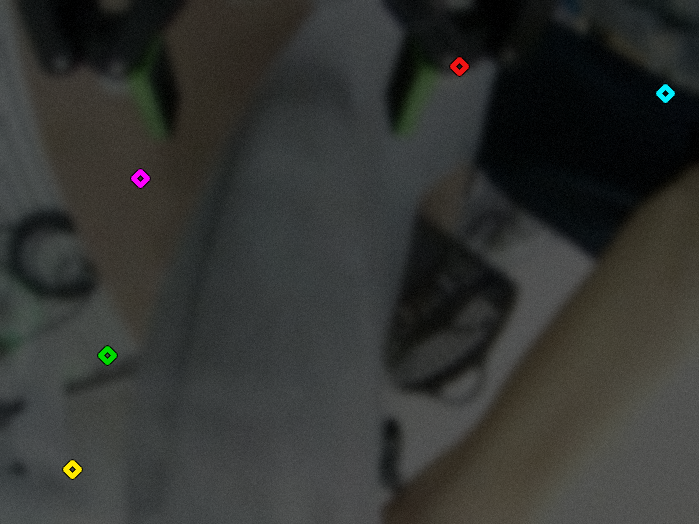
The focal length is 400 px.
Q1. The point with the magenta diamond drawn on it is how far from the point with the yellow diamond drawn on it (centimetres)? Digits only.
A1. 46.7

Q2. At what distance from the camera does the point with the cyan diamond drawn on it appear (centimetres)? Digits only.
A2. 38.0

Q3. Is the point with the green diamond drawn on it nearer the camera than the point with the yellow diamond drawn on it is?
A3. No.

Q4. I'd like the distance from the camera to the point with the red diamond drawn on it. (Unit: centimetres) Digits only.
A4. 9.0

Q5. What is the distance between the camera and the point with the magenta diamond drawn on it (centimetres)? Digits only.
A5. 38.6

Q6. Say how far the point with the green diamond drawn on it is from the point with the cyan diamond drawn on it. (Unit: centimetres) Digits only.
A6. 108.0

